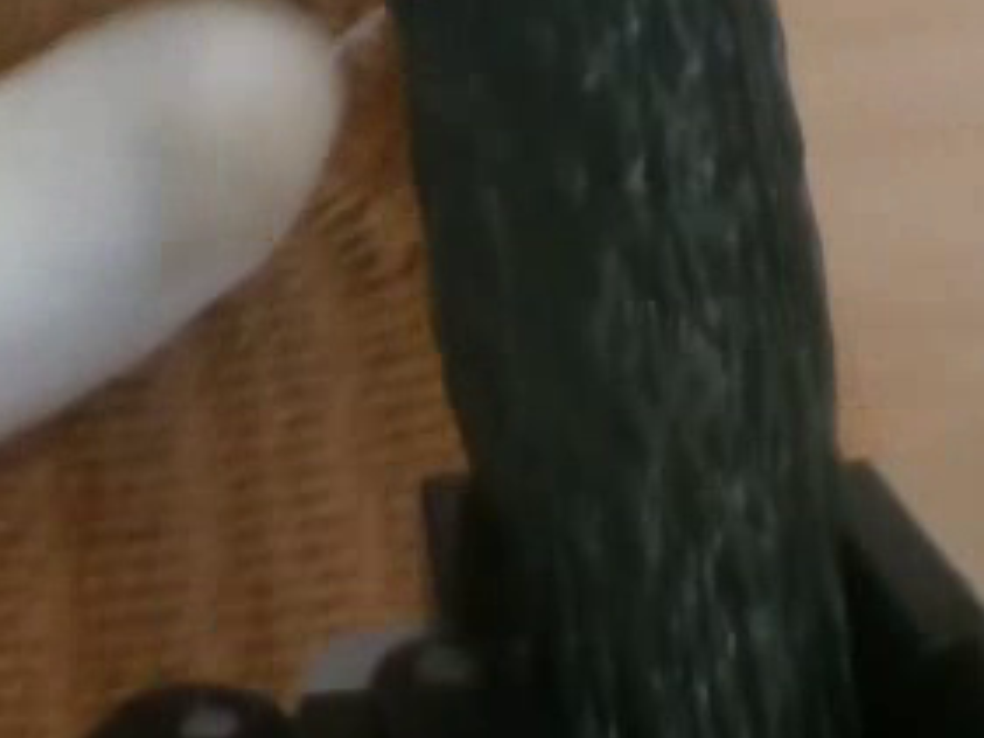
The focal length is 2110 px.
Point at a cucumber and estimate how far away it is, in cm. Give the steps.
Position in the image: (628, 278)
Edge pixels: (419, 182), (796, 122)
Apparent size = √((796 - 419)² + (182 - 122)²) = 382 px
Actual size ≈ 2.8 cm
Distance from the camera = focal length · actual size / apparent size = 2110 · 2.8 / 382 = 15.5 cm
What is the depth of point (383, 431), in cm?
39.0
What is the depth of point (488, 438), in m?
0.155
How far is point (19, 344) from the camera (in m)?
0.367
